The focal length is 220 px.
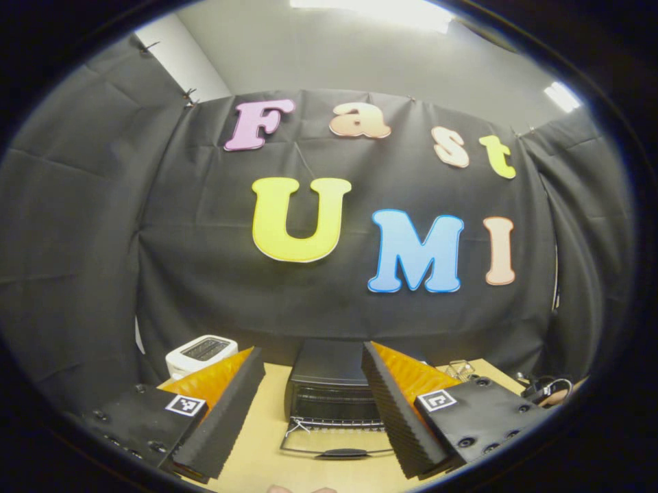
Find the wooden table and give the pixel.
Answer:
(268, 427)

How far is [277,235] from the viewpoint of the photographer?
73.5cm

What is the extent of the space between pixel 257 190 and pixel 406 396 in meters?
0.83

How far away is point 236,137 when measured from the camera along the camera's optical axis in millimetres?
821

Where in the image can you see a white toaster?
(201,354)

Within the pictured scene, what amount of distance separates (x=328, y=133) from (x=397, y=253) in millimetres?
643

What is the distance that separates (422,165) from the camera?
2.693 ft

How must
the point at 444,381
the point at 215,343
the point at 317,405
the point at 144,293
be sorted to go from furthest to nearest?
1. the point at 144,293
2. the point at 215,343
3. the point at 317,405
4. the point at 444,381

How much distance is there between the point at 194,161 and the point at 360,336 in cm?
106.1

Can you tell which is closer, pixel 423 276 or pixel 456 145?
pixel 423 276

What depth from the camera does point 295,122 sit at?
0.85 metres

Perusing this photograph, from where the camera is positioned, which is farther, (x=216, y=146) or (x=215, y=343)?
(x=216, y=146)

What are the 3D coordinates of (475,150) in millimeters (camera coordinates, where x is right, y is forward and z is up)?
(783, 854, 564)

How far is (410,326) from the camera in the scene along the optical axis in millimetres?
704

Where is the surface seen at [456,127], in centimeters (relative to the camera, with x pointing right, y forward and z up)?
(73.1, 88.7, 74.6)

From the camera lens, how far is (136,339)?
23.79 inches

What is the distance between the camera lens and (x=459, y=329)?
69.9 centimetres

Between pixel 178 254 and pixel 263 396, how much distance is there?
0.65 m

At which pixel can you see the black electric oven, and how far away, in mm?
(330, 386), 357 mm

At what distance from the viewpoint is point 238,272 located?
71.3cm
